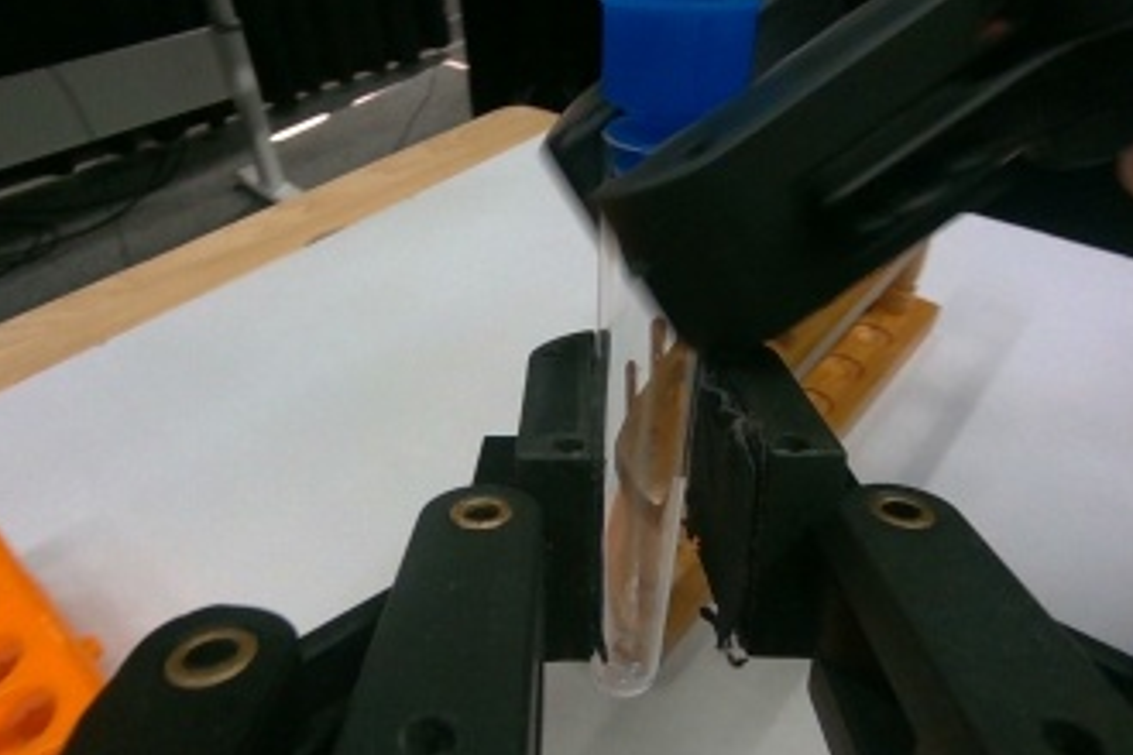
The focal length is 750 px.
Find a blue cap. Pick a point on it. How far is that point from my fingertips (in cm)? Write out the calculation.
Where the fingertips would meet: pixel (643, 384), depth ≈ 11.2 cm
Blue cap: pixel (681, 32), depth ≈ 7.4 cm
Forward = object depth - fingertip depth = 7.4 - 11.2 = -3.8 cm
Right of the fingertips ≈ 0.1 cm
Down from the fingertips ≈ -3.6 cm
Straight-line distance = √(forward² + right² + down²) = √((-3.8)² + 0.1² + (-3.6)²) = 5.2 cm
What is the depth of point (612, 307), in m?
0.075
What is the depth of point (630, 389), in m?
0.081
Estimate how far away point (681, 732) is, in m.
0.224
